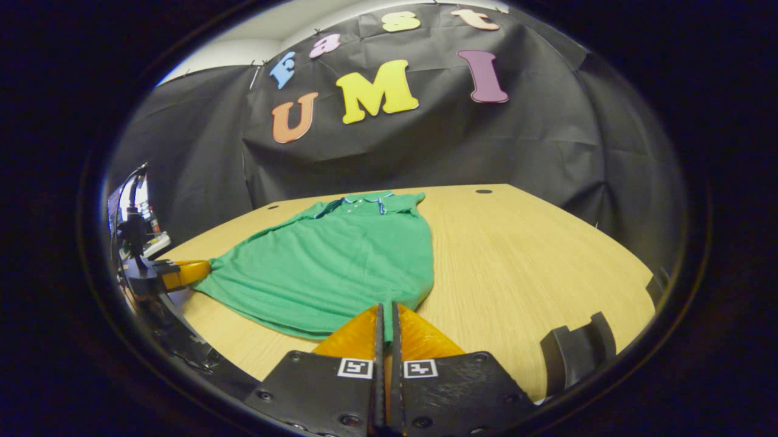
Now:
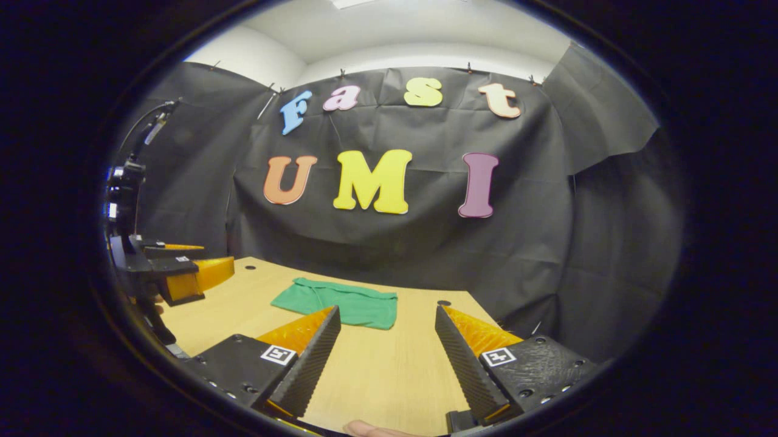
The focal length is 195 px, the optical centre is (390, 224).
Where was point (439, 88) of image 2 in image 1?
[414, 17]
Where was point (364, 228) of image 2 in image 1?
[380, 132]
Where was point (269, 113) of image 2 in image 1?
[260, 80]
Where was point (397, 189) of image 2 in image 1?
[402, 89]
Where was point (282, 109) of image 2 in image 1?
[271, 73]
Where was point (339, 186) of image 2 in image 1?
[345, 105]
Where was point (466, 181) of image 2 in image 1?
[469, 71]
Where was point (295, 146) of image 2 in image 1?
[293, 92]
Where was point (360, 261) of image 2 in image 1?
[385, 169]
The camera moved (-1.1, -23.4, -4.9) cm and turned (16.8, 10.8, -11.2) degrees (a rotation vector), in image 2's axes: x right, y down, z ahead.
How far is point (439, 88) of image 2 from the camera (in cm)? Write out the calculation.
Same point in image 1: (414, 17)
Lens distortion: too large to triangulate
Estimated depth ~ 77.3 cm
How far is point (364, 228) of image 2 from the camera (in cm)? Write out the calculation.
Same point in image 1: (380, 132)
Lens distortion: too large to triangulate
Estimated depth ~ 85.3 cm
